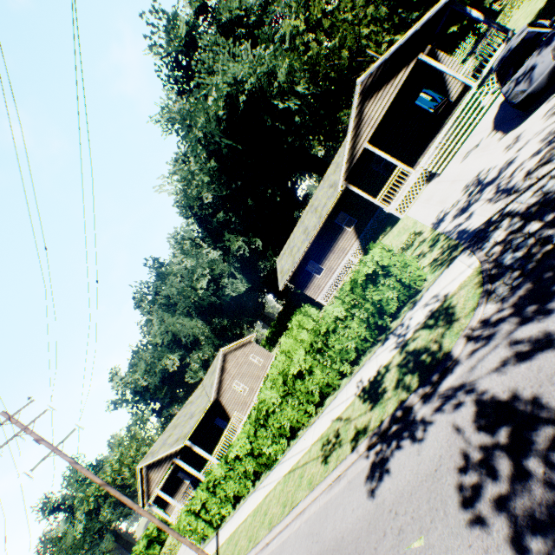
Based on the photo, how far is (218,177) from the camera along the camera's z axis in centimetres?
3478

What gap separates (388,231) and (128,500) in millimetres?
20981

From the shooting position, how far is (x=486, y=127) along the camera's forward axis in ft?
42.1

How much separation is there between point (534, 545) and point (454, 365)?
3060 millimetres

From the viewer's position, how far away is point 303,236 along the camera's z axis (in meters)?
25.6

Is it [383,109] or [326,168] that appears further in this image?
[326,168]

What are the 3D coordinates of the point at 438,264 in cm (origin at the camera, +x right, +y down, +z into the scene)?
(533, -42, 919)

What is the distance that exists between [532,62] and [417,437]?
1175 centimetres

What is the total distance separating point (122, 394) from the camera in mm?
78500

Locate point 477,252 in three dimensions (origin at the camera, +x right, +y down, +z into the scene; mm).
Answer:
(5205, -644, 7227)

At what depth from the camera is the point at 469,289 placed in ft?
21.8

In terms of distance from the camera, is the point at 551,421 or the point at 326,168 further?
the point at 326,168

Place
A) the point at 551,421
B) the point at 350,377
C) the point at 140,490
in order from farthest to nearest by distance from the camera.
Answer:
the point at 140,490
the point at 350,377
the point at 551,421

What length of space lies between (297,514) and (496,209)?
1059cm

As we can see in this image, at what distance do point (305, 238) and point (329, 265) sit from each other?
3326 mm

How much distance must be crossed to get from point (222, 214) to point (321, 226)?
1850 centimetres

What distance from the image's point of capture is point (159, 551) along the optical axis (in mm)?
36219

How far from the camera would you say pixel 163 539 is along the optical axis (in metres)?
37.7

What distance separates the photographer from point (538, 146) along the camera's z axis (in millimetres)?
7684

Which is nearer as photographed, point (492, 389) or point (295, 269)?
point (492, 389)

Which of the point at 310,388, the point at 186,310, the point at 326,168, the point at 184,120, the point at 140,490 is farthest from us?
the point at 186,310

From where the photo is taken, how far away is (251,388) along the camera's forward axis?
1129 inches

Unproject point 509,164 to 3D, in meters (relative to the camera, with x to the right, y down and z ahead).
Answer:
(7.21, -3.52, 8.62)
